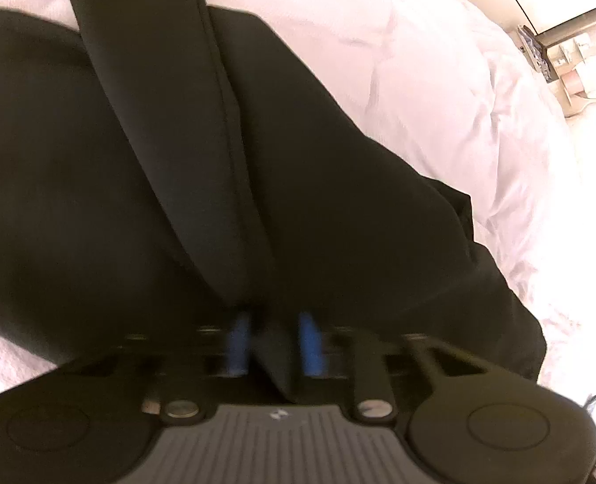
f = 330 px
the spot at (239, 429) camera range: 56 millimetres
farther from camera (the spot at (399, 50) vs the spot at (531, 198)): The spot at (531, 198)
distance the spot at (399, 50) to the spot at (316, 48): 178 millimetres
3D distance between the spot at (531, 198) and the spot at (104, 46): 655 millimetres
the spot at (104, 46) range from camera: 124 millimetres
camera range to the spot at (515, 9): 1184 millimetres
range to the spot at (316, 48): 290 millimetres
